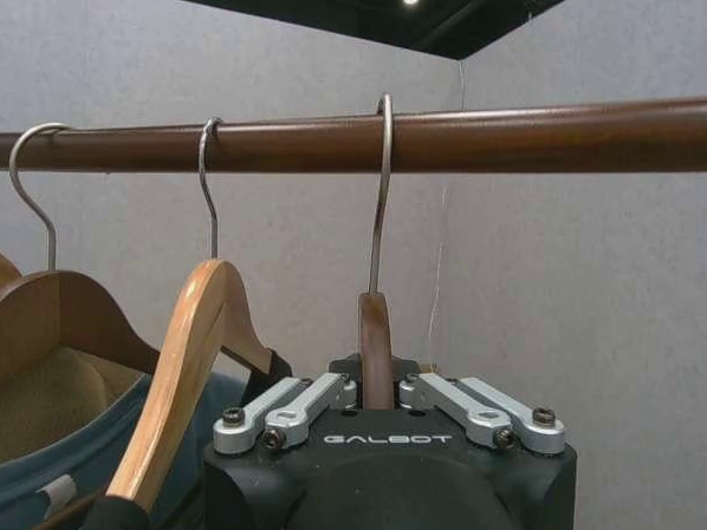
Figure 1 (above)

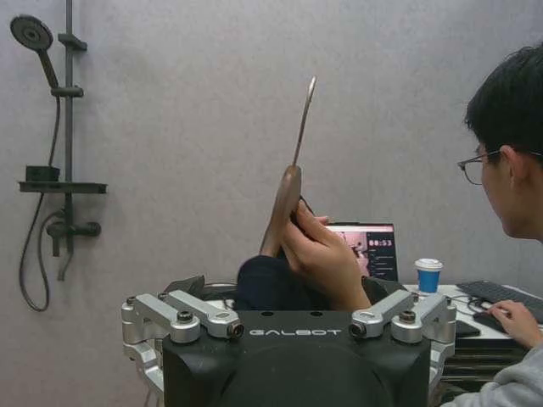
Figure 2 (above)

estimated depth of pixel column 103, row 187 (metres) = 1.235
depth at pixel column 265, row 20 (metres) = 1.286
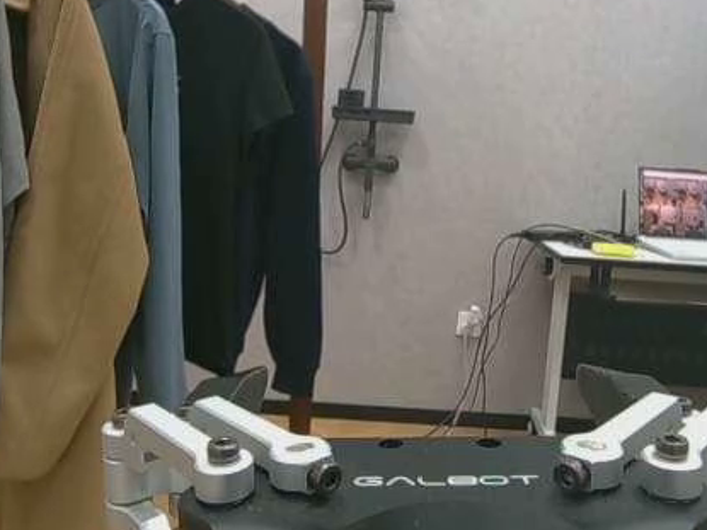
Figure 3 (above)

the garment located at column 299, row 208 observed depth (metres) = 1.137
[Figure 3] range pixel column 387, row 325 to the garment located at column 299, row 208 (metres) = 1.317
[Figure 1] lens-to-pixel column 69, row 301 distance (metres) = 0.291
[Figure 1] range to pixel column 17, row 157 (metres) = 0.249
